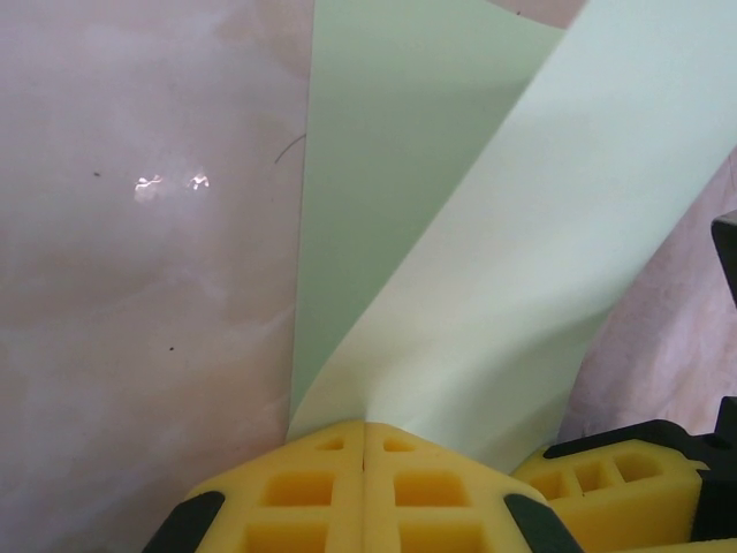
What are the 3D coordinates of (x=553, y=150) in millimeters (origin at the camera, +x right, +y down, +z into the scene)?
(48, -32, 112)

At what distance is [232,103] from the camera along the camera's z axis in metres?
0.067

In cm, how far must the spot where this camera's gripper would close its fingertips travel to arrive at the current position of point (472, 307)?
3.9

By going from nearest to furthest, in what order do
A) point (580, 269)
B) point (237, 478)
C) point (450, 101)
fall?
1. point (237, 478)
2. point (450, 101)
3. point (580, 269)

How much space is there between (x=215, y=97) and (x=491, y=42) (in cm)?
6.0

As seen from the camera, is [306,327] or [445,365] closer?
[306,327]

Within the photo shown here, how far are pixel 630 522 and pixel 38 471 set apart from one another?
0.381 ft

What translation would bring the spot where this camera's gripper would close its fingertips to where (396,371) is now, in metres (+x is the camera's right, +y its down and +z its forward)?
(0.007, -0.015, 0.001)

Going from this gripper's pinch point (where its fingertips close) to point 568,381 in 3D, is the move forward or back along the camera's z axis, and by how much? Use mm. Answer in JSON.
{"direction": "forward", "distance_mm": 49}

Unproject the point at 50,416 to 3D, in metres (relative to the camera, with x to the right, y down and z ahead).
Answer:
(-0.042, 0.018, 0.060)

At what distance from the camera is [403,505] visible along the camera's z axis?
72 millimetres

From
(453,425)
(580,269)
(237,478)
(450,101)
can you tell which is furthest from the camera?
(580,269)

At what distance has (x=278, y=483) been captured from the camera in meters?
0.071

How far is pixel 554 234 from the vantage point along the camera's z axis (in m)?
0.119

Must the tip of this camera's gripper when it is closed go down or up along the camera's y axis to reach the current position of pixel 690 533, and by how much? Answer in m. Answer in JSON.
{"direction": "down", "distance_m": 0.022}

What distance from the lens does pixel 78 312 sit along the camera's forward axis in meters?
0.060

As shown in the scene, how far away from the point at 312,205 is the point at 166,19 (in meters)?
0.034

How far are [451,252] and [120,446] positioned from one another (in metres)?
0.070

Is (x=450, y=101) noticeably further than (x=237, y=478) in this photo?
Yes

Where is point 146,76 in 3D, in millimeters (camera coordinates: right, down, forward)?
(-29, -27, 60)

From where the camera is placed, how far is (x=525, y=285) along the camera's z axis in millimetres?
116

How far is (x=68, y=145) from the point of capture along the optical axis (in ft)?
0.185

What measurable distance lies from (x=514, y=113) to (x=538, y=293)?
0.047m

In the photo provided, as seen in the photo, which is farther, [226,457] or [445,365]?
[445,365]

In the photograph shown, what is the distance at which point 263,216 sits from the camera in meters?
0.073

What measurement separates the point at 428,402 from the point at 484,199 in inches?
1.86

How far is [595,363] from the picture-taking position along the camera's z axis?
0.153 metres
